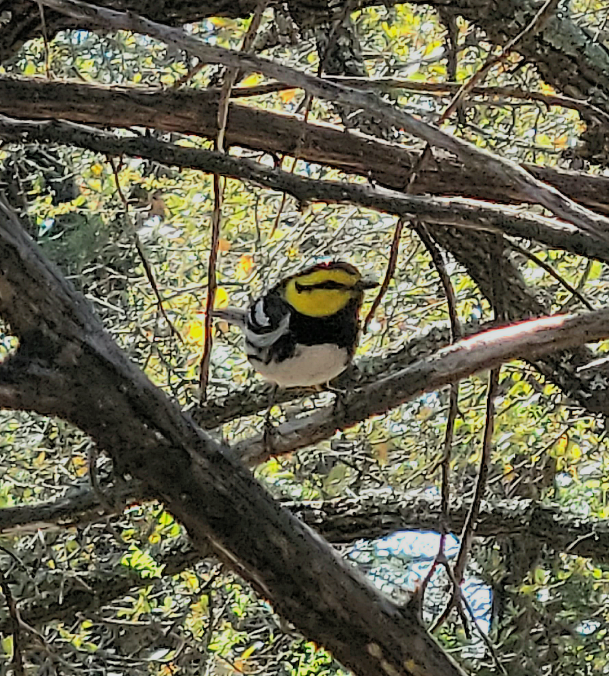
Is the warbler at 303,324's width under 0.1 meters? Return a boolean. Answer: true
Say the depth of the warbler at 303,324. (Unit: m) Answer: about 0.649 meters
